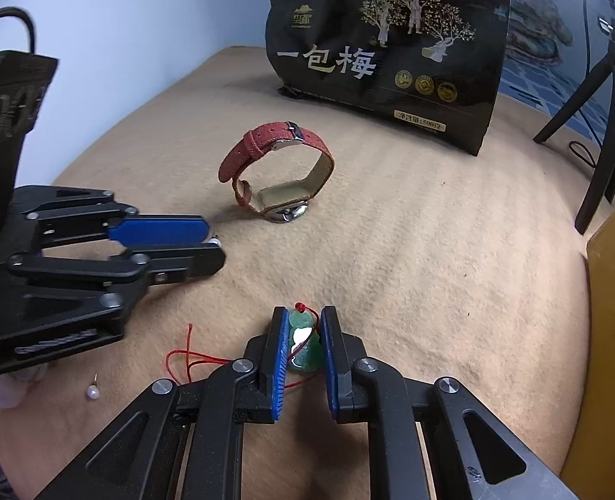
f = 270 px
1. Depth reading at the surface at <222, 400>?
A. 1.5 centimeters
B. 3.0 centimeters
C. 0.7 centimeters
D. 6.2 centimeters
D
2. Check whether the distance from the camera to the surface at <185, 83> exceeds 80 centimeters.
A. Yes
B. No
B
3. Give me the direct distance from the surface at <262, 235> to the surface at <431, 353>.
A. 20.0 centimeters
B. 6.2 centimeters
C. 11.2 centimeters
C
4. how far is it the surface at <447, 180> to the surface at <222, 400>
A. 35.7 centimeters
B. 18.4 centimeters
B
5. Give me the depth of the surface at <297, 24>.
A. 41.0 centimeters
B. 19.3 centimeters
B
